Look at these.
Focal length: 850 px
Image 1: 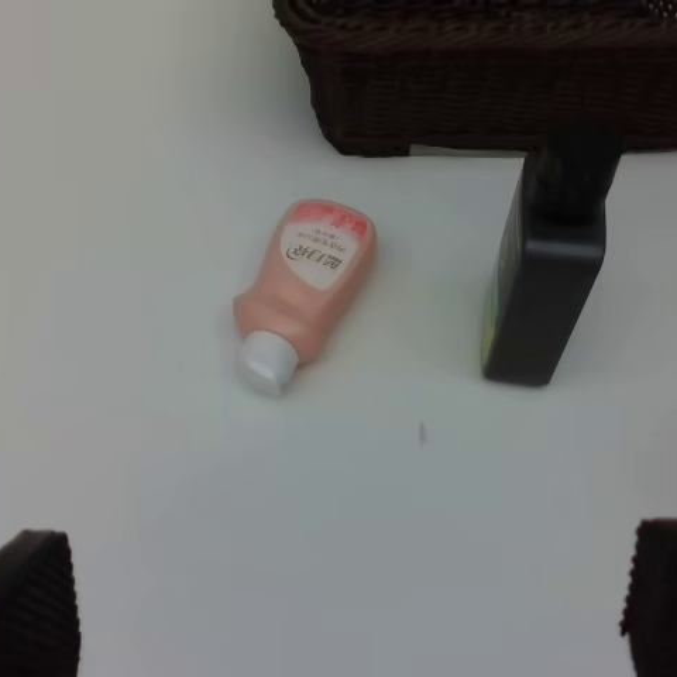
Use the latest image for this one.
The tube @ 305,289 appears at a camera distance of 42.7 cm.
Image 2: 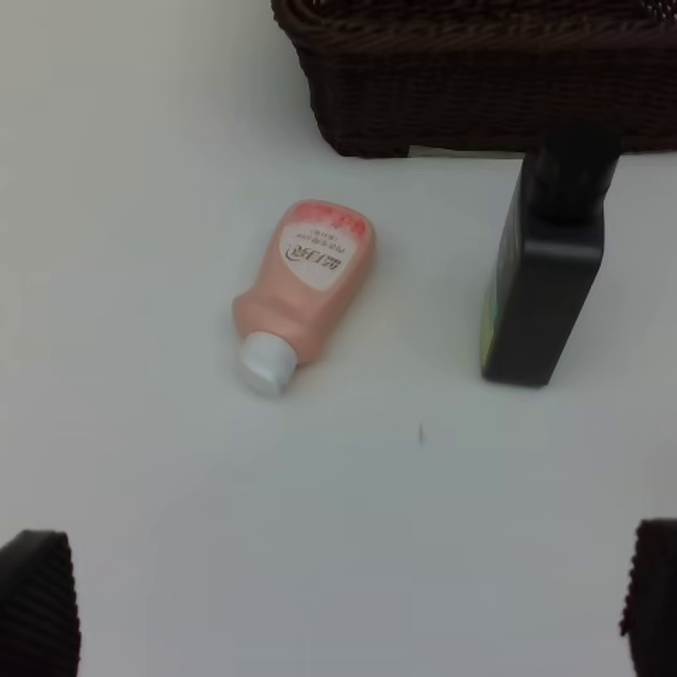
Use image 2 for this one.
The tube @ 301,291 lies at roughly 42.7 cm from the camera.
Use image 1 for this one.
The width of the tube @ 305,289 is 4.9 cm.
